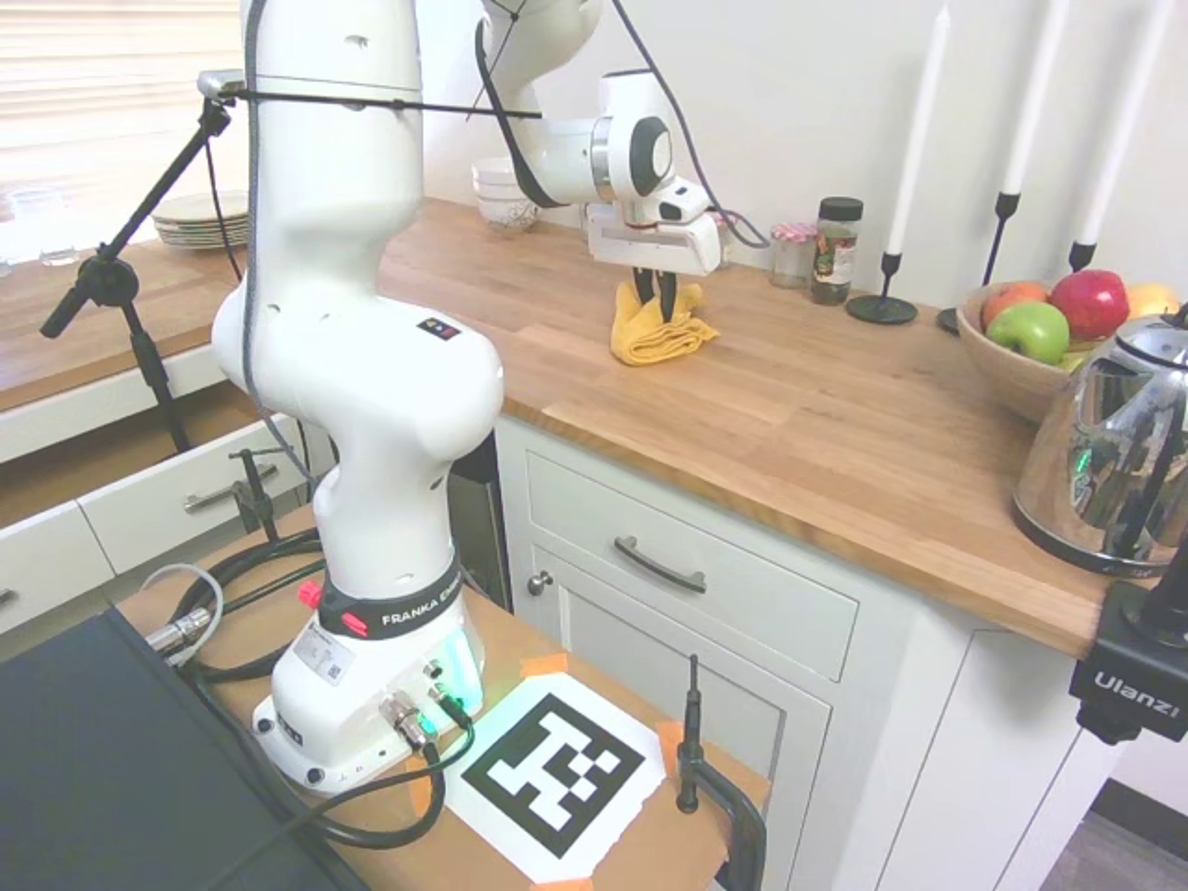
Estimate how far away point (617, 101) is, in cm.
83.5
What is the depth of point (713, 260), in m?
0.949
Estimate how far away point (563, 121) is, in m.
0.850
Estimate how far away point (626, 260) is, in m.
1.027
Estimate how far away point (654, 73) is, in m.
0.848
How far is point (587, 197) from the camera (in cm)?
85.7
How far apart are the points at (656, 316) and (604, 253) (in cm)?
11.8
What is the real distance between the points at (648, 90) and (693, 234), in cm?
17.7
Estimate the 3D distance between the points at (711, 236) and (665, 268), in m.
0.083
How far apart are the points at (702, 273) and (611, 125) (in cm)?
23.3
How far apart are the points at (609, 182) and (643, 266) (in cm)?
20.1
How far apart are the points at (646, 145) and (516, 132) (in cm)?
14.4
